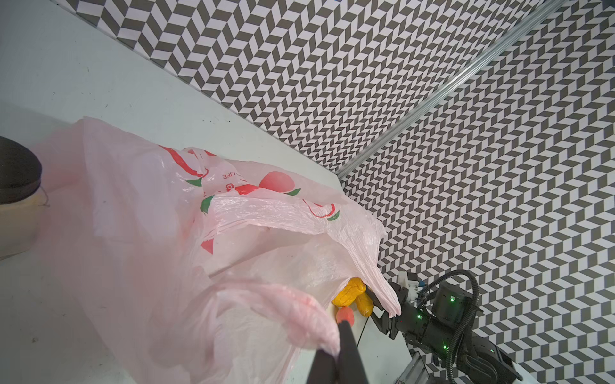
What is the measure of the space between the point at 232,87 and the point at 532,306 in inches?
38.07

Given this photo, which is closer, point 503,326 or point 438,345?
point 438,345

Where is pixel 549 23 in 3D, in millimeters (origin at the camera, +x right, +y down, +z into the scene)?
(665, -530, 648)

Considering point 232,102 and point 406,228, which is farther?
point 406,228

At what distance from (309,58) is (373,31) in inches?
6.79

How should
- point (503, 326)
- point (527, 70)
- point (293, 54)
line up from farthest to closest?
point (527, 70) > point (503, 326) > point (293, 54)

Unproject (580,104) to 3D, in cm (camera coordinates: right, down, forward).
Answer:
(68.7, -27.2, 58.4)

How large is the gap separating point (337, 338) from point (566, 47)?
3.270ft

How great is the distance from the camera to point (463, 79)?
75.0cm

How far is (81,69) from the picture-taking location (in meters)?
0.314

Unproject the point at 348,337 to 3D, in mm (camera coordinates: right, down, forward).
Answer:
(7, 43, 76)

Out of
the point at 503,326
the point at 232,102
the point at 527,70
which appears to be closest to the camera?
the point at 232,102

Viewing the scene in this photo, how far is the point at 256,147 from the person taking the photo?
56.3cm

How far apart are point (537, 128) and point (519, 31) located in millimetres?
307

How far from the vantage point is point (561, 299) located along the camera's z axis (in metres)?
0.558

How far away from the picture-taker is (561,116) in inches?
23.78

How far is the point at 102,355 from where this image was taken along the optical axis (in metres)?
0.198

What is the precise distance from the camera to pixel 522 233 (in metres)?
0.624

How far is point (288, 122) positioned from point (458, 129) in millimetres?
586

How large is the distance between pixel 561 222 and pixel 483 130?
32.7 centimetres

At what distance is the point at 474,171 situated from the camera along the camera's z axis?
71.2 centimetres

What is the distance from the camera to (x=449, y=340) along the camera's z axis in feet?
1.267

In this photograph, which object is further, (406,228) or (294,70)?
(406,228)
